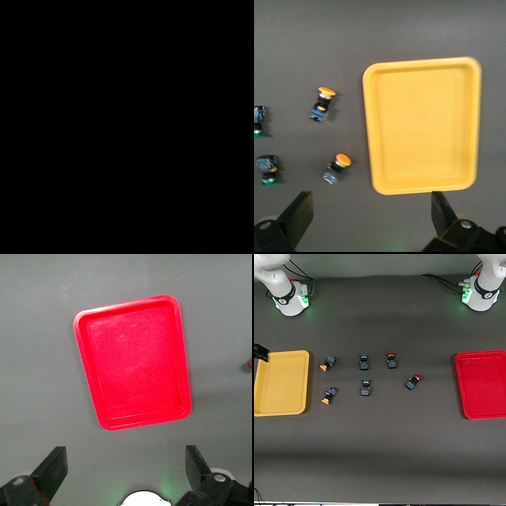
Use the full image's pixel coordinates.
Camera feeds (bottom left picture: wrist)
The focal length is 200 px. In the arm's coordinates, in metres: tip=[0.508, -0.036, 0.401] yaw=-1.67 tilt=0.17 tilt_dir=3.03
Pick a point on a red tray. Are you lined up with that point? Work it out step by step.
Red tray: pixel (133, 361)
Going straight down, the gripper lands at: (136, 367)
Offset right in the image ≈ -0.007 m
Offset up in the image ≈ 0.014 m
Image right, in the arm's axes = (cos(yaw), sin(yaw)) = (cos(-1.67), sin(-1.67)) = (-0.099, -0.995)
Image up, in the arm's axes = (-sin(yaw), cos(yaw)) = (0.995, -0.099)
Move = offset right × image right + offset up × image up = -0.007 × (-0.099, -0.995) + 0.014 × (0.995, -0.099) = (0.015, 0.006) m
Target = tip + move = (0.508, -0.036) + (0.015, 0.006) = (0.523, -0.030) m
Distance to move = √(0.015² + 0.006²) = 0.016 m
Lined up (within 0.02 m)? 0.016 < 0.02, so yes
